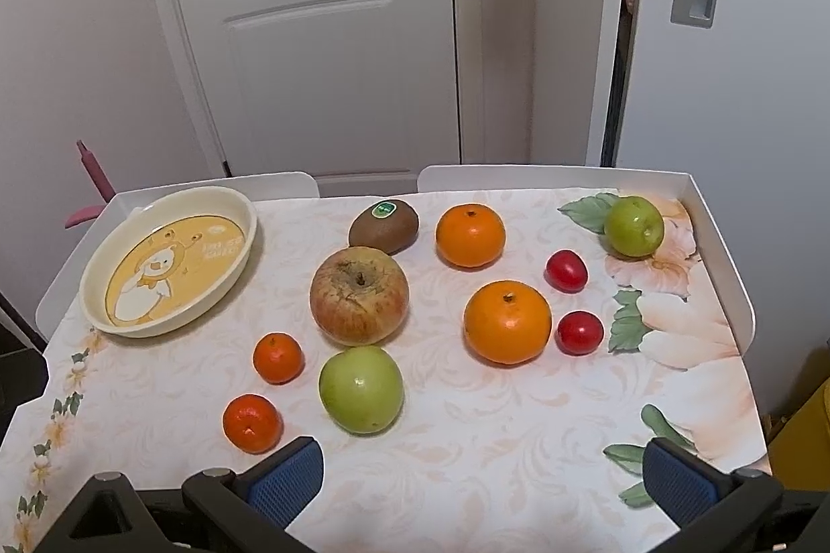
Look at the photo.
Q1. How much distance separates the camera from the kiwi, in centimeters?
A1. 41.1 cm

Q2. will need to grip the small green apple at 363,393, how wide is it
(Unit: centimeters)
A2. 5.2 cm

Q3. What's the z-distance of the red apple at 359,294 from the camera, in centimeters?
A3. 32.9 cm

Q4. What's the depth to the small green apple at 363,393, in centimeters?
A4. 29.5 cm

